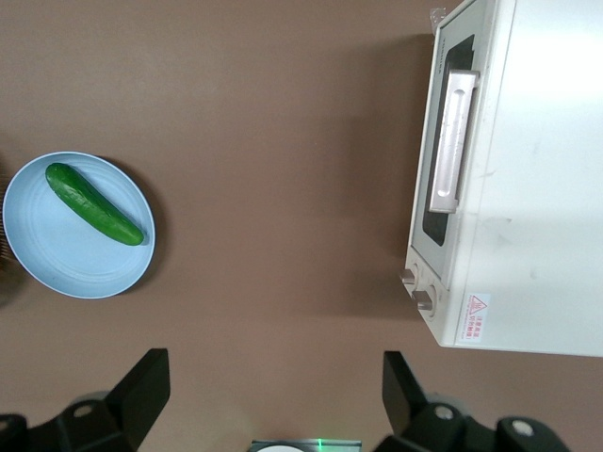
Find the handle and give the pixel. column 452, row 141
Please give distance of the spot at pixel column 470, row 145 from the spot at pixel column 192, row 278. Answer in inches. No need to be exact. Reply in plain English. Somewhere around 17 inches.
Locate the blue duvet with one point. I don't see a blue duvet.
